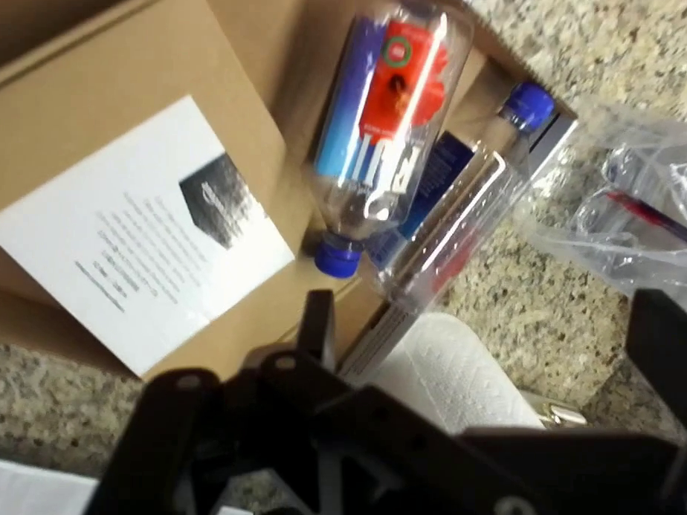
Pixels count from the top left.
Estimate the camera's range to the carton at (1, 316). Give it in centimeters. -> I'd estimate 36.5 cm.
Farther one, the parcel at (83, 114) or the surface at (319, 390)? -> The parcel at (83, 114), by depth.
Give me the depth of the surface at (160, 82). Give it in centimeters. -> Maybe 30.3 cm.
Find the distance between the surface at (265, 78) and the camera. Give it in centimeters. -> 35.2 cm, roughly.
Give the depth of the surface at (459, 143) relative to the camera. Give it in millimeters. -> I'd say 376 mm.
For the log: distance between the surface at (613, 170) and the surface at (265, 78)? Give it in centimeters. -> roughly 30.6 cm
